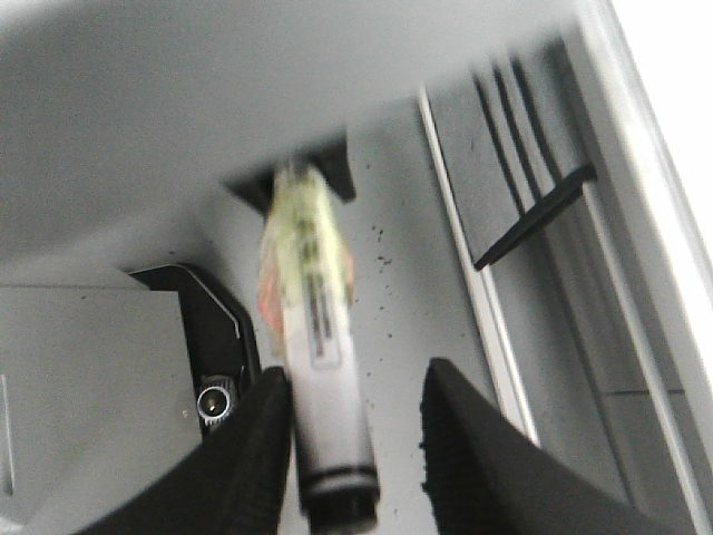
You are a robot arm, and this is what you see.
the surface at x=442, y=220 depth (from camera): 44.9 in.
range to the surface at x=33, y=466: 19.6 in.
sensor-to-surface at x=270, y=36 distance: 2.7 in.
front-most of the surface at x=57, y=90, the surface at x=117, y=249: The surface at x=57, y=90.
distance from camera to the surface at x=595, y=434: 40.7 in.
